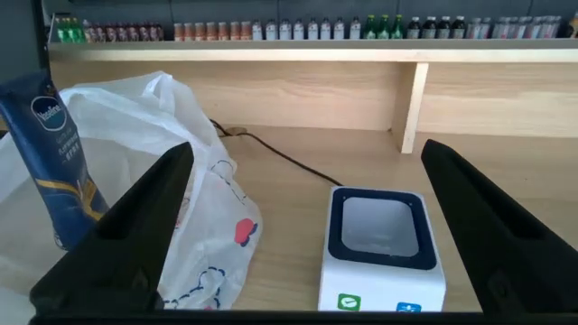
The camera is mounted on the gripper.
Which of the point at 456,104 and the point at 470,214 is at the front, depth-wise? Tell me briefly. That's the point at 470,214.
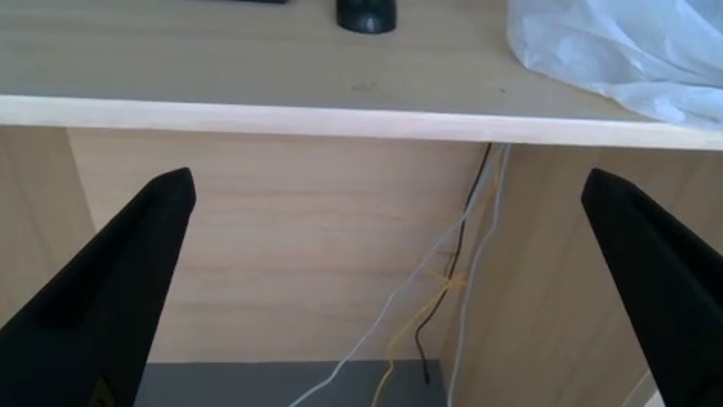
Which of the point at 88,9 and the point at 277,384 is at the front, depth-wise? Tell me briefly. That's the point at 88,9.
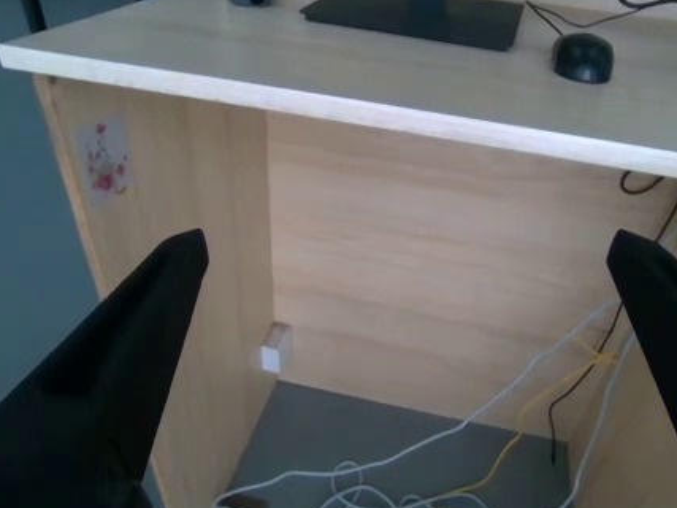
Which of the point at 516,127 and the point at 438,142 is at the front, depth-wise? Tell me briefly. That's the point at 516,127.
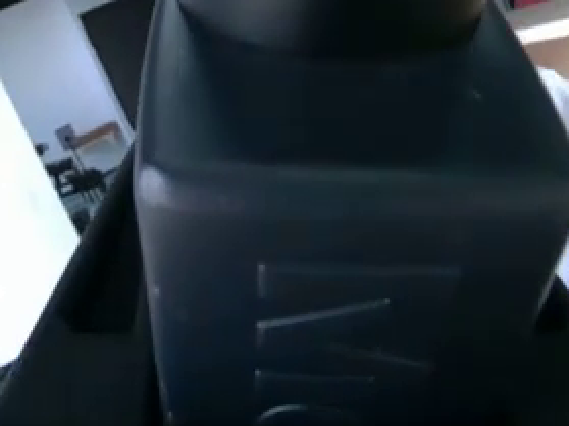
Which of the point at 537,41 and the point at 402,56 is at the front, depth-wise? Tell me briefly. That's the point at 402,56.
